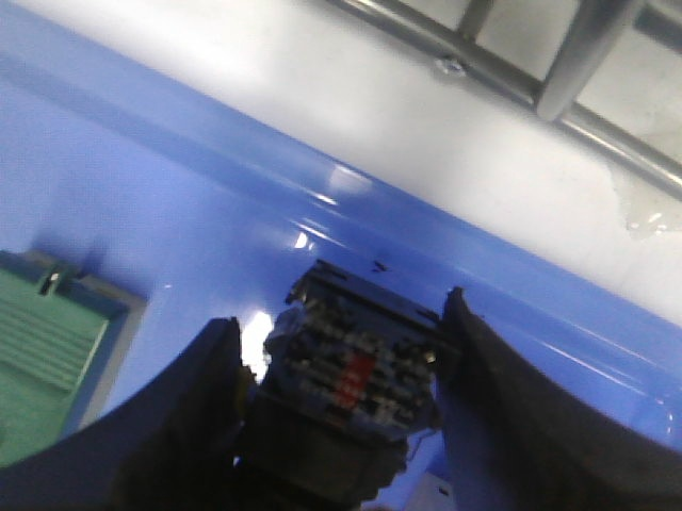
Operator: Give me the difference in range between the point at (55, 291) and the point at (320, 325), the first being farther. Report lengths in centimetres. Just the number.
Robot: 5.0
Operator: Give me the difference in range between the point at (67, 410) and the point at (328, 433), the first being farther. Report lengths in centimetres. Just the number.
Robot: 5.8
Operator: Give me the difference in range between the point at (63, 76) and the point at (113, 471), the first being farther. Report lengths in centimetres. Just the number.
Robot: 9.4
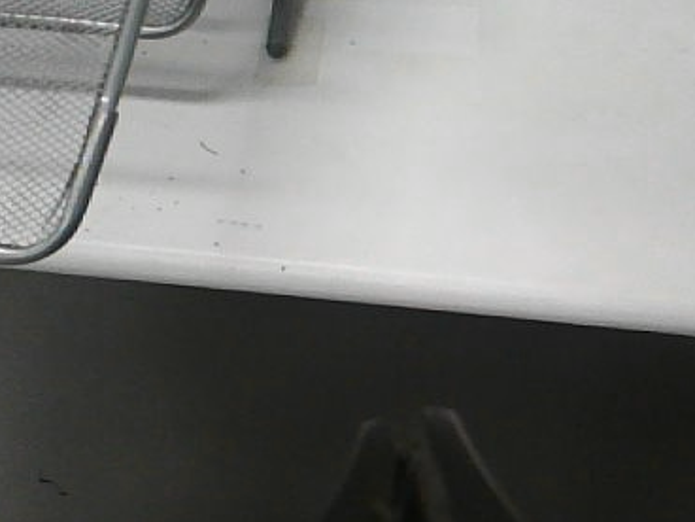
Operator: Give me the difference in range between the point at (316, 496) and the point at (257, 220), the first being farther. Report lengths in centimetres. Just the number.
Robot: 68.9
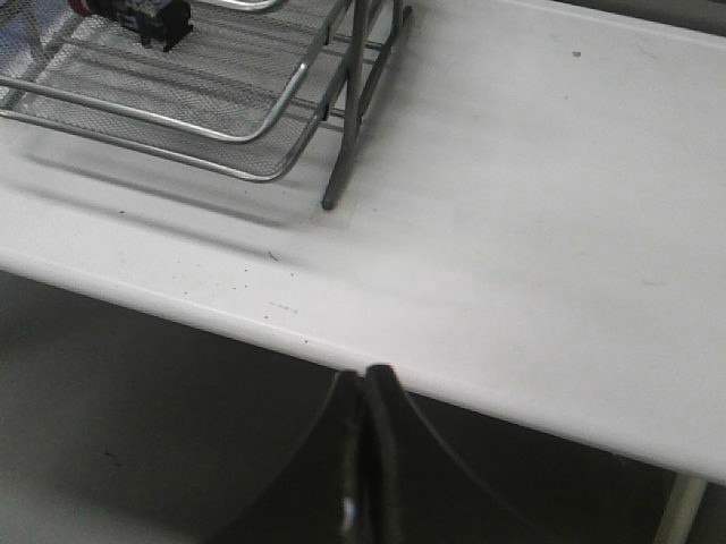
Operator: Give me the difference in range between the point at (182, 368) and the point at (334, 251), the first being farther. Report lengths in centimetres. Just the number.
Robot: 72.5
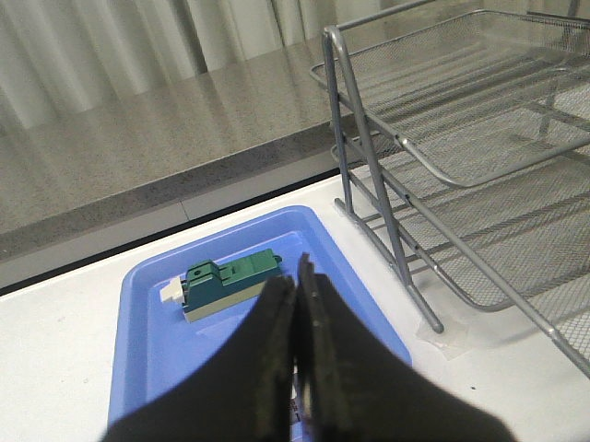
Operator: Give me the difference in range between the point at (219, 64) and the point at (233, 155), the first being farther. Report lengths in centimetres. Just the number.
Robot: 56.0
